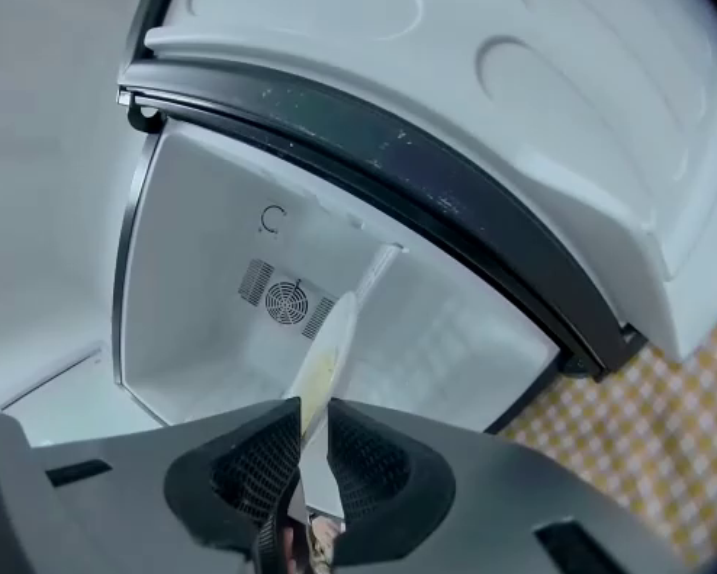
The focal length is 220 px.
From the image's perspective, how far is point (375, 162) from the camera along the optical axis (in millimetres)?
90

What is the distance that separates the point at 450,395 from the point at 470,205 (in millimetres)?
245

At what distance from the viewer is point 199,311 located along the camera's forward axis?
1.079 ft

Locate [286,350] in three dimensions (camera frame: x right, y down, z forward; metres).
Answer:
(-0.138, 0.126, 0.403)

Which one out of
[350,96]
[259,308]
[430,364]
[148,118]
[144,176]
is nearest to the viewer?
[350,96]

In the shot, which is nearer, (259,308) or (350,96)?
(350,96)

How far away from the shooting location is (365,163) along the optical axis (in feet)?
0.299

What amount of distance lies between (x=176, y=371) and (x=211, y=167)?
13.10 inches

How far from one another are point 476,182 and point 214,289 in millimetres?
414

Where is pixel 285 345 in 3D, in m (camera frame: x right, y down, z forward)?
(-0.140, 0.113, 0.400)

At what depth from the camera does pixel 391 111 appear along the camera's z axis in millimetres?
79

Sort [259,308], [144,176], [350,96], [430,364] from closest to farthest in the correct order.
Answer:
[350,96] → [144,176] → [430,364] → [259,308]

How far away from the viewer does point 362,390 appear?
419mm

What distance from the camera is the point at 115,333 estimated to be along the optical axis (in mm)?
180

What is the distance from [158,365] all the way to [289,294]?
0.258 m

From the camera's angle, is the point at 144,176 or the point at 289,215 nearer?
the point at 144,176

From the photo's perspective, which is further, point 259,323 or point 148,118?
point 259,323

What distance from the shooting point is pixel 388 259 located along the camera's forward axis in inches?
7.81

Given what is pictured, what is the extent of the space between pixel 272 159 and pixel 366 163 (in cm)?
8.9

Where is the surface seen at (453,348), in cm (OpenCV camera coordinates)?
(13.8, 8.6, 30.7)

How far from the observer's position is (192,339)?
33.5 cm

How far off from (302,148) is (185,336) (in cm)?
38.4

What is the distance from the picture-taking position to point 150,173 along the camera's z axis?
0.448 ft
